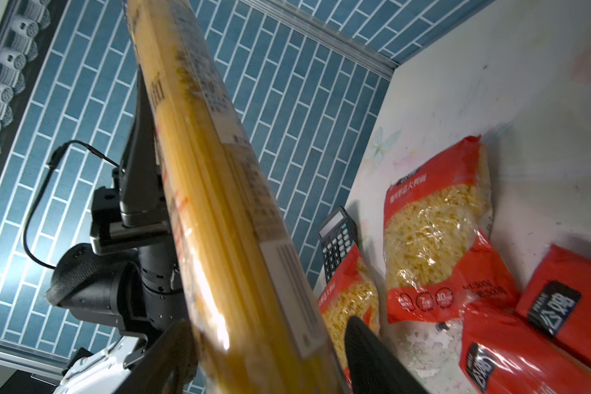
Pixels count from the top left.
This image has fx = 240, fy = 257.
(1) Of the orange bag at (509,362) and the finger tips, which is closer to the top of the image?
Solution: the finger tips
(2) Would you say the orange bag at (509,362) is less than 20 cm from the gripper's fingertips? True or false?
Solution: false
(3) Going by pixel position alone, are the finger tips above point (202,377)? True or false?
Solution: true
